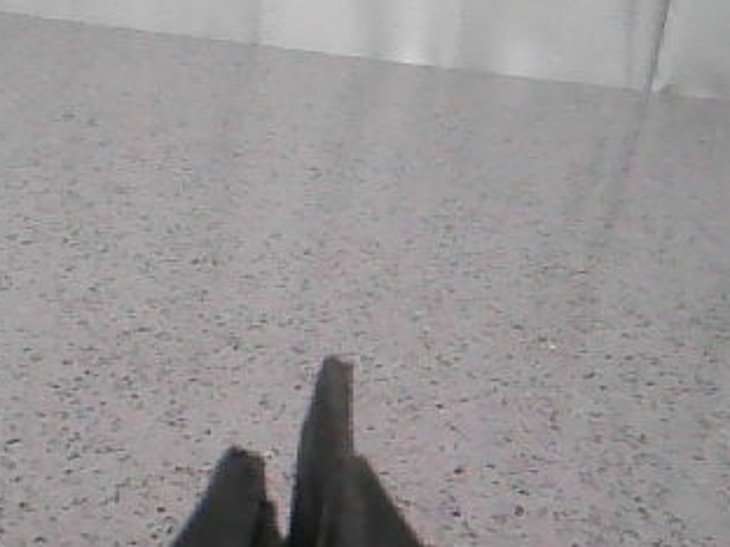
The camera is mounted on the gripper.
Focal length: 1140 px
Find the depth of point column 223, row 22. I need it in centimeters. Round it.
That's 74 centimeters.
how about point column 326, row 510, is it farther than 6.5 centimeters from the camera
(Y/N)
Y
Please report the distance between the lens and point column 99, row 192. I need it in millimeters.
Close to 455 millimeters.
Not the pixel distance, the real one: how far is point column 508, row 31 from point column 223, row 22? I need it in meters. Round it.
approx 0.19 meters
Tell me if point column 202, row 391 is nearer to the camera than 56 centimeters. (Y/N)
Y
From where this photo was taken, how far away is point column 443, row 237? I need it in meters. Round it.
Estimated at 0.46 meters.
